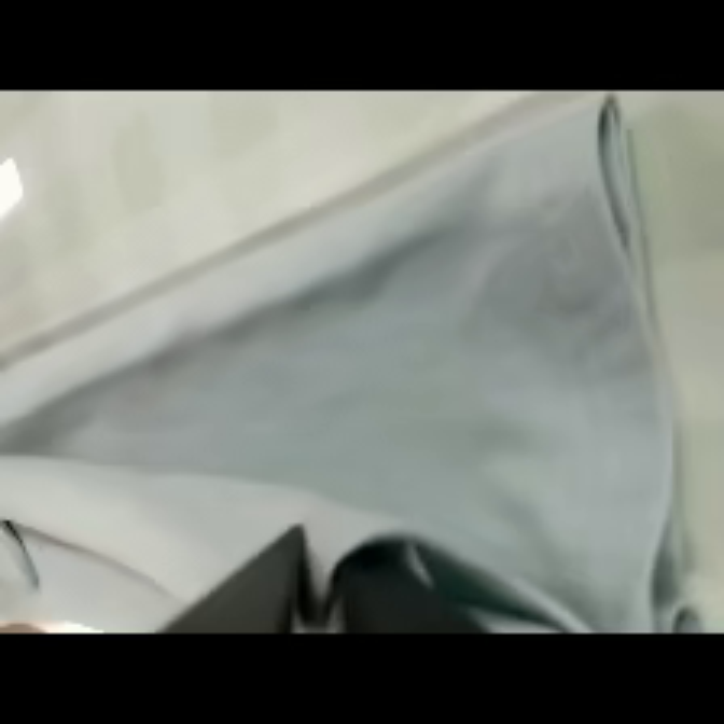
Of the surface at (140, 147) and the surface at (693, 405), the camera is closer to the surface at (693, 405).
The range from the camera to the surface at (27, 266) is 18 in.
The distance from the surface at (140, 147) to the surface at (27, 266) is 6 in.
